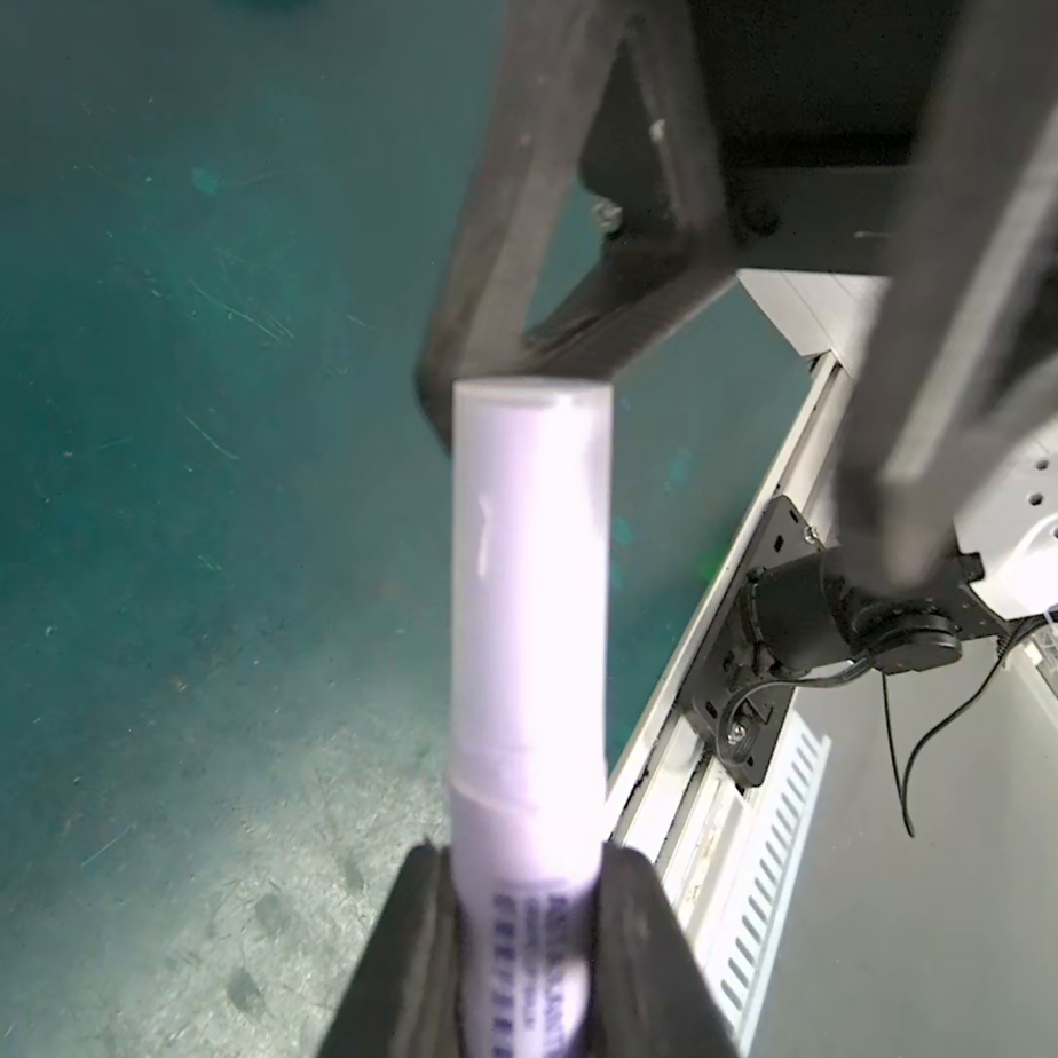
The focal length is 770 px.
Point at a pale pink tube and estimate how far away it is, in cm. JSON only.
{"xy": [530, 428], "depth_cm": 7.5}
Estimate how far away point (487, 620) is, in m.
0.078
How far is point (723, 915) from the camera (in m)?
0.398
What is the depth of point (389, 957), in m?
0.074
